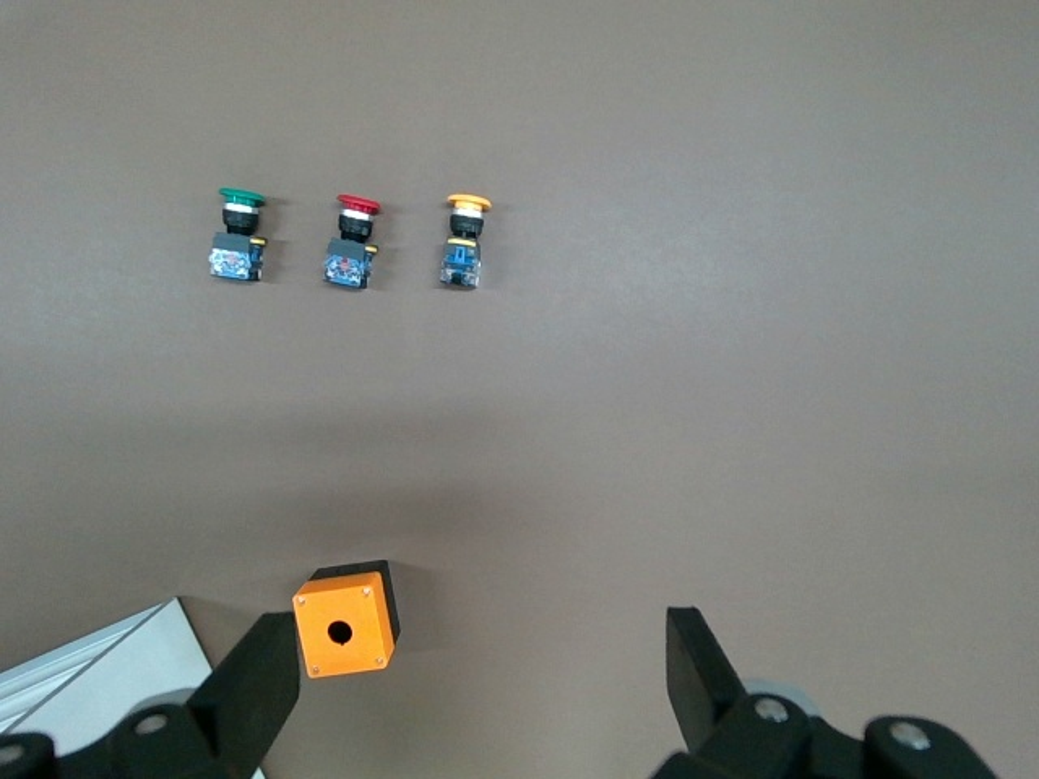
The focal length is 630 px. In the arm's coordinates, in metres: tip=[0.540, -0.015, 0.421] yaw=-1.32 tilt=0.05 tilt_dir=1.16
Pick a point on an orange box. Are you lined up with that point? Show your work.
Orange box: pixel (348, 624)
Where the gripper would land: (524, 415)
Gap right in the image ≈ -0.156 m
Gap up in the image ≈ -0.177 m
Image right, in the arm's axes = (cos(yaw), sin(yaw)) = (cos(-1.32), sin(-1.32)) = (0.248, -0.969)
Image up, in the arm's axes = (-sin(yaw), cos(yaw)) = (0.969, 0.248)
Move = gap right × image right + gap up × image up = -0.156 × (0.248, -0.969) + (-0.177) × (0.969, 0.248) = (-0.210, 0.107) m
Target = tip + move = (0.540, -0.015) + (-0.210, 0.107) = (0.330, 0.092) m
Length of the move = √((-0.210)² + 0.107²) = 0.236 m
Lined up (within 0.02 m)? 0.236 ≥ 0.02, so no
